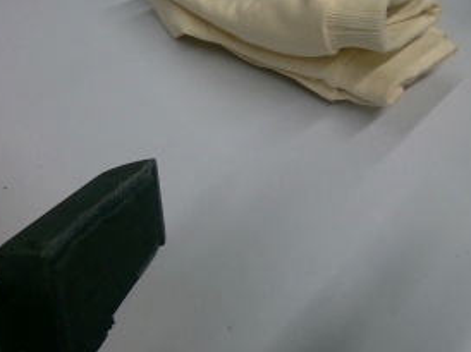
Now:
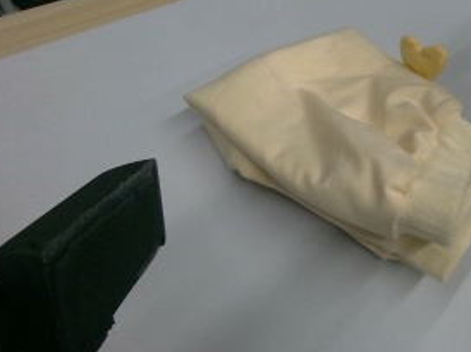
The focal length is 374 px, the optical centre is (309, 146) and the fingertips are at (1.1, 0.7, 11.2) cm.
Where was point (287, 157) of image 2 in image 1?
out of view
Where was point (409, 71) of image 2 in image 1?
out of view
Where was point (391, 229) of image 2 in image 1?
[321, 34]
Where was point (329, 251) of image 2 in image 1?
[275, 101]
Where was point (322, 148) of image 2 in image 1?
out of view
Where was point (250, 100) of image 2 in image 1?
out of view
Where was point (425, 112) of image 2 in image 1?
out of view
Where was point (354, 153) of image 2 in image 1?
out of view
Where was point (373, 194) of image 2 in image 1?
out of view
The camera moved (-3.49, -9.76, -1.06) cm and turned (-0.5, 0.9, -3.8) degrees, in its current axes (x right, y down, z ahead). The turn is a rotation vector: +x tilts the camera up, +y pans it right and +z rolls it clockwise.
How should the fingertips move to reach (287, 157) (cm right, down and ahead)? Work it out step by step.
Match in image 1: out of view, so can't triangulate
Estimated depth ≈ 22.5 cm
Right of the camera = (x - centre x) × depth / focal length = (287 - 309) × 22.5 / 374 = -1.3 cm
Down from the camera = (y - centre y) × depth / focal length = (157 - 146) × 22.5 / 374 = 0.7 cm
Offset = (right, down, depth) - fingertips = (-1.3, 0.7, 22.5) - (1.1, 0.7, 11.2) = (-2.4, 0.0, 11.3) cm
Between the fingers? no
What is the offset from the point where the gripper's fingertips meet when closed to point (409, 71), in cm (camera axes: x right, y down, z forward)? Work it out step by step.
Match in image 1: out of view, so can't triangulate
Estimated depth ≈ 29.3 cm
Right of the camera = (x - centre x) × depth / focal length = (409 - 309) × 29.3 / 374 = 7.8 cm
Down from the camera = (y - centre y) × depth / focal length = (71 - 146) × 29.3 / 374 = -5.9 cm
Offset = (right, down, depth) - fingertips = (7.8, -5.9, 29.3) - (1.1, 0.7, 11.2) = (6.7, -6.6, 18.1) cm
Between the fingers? no
